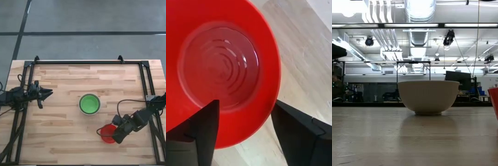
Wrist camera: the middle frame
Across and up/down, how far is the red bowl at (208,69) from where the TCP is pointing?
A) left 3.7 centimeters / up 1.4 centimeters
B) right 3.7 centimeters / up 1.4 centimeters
A

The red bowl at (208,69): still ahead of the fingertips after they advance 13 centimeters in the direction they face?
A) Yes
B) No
B

